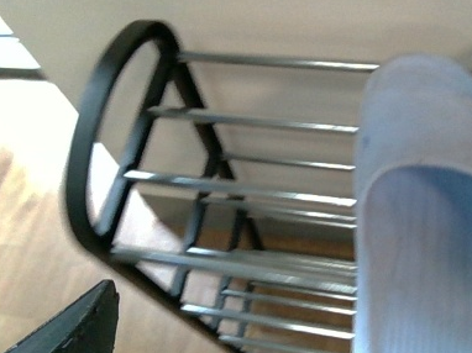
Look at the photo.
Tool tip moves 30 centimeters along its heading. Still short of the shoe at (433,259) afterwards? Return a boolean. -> false
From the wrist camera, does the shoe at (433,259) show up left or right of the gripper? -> From the hand's current position, the shoe at (433,259) is to the right.
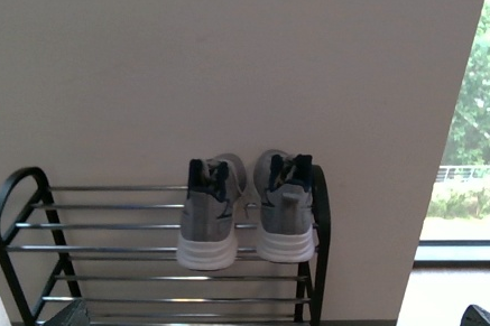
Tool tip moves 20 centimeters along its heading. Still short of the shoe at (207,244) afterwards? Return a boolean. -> true
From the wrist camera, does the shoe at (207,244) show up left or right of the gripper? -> From the hand's current position, the shoe at (207,244) is to the left.
